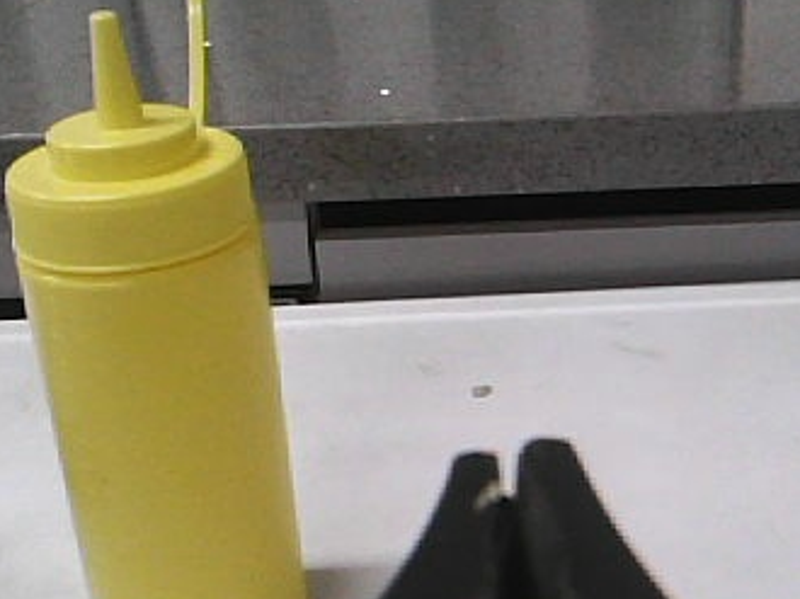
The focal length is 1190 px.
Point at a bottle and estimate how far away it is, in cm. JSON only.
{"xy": [161, 411], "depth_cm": 31.2}
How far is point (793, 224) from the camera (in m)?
0.597
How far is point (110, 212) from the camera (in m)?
0.292
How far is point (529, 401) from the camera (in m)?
0.511
